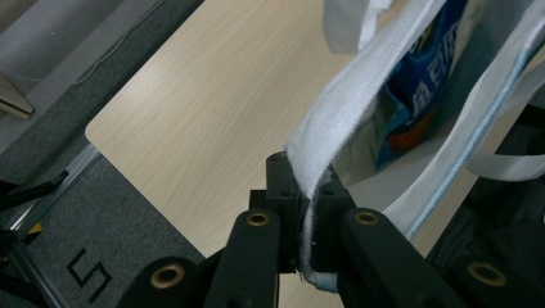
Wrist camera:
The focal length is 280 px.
The depth at the spot at pixel (133, 158) is 49 centimetres.
Measured from the camera, the spot at pixel (167, 73) is 54 centimetres away.
The distance of the spot at pixel (133, 158) from the spot at pixel (103, 31) is about 147 centimetres.
The estimated depth of the spot at pixel (89, 66) from the camera is 150 centimetres.
Of the spot at pixel (103, 31) and the spot at pixel (157, 191), the one in front from the camera's view is the spot at pixel (157, 191).
From the spot at pixel (157, 191) to the spot at pixel (152, 45) it is 127 centimetres.
In camera coordinates, the spot at pixel (152, 45) has a depth of 146 centimetres.
